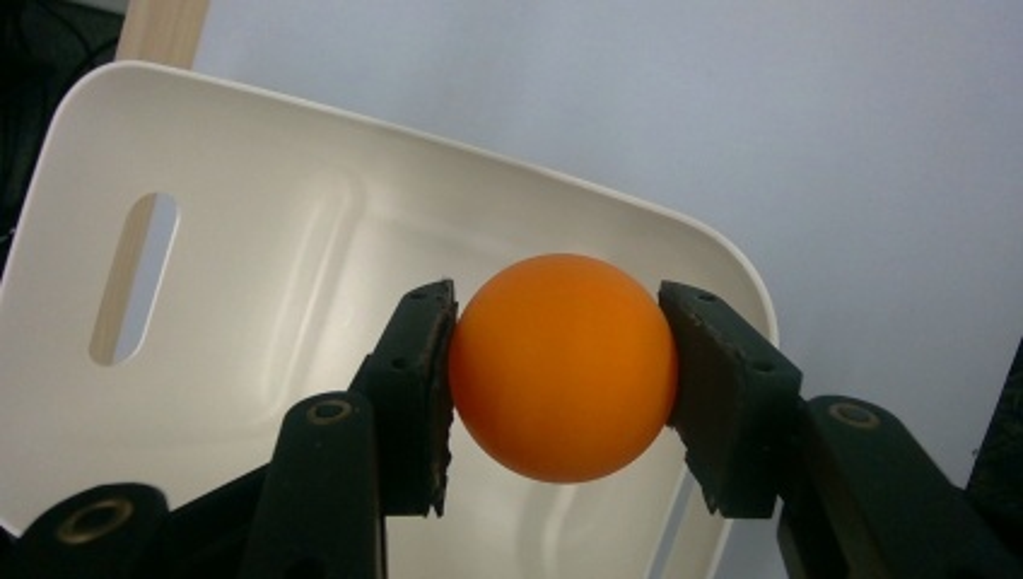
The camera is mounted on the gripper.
1. Could you tell me whether the orange ball would fit into a gap 2 cm wide? Answer yes or no.
no
